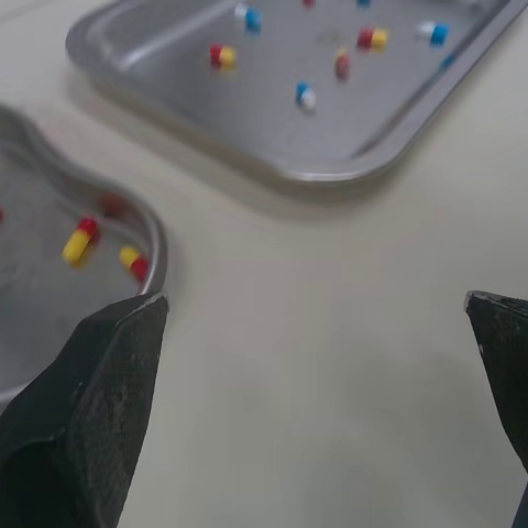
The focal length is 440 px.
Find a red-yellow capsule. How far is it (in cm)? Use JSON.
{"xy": [86, 231], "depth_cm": 19.1}
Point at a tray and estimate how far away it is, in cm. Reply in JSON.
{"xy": [8, 303], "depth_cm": 17.4}
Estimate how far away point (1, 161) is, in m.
0.22
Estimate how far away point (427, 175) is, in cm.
23.3
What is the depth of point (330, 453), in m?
0.15
